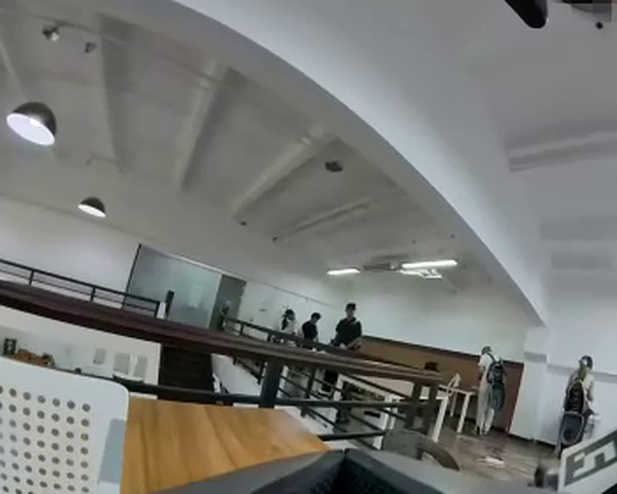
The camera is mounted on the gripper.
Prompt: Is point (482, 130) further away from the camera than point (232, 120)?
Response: No

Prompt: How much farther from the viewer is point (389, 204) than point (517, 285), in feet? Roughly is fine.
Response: 7 ft

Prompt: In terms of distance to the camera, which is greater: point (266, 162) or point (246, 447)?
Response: Point (266, 162)

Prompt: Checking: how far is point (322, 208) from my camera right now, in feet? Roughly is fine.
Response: 18 ft

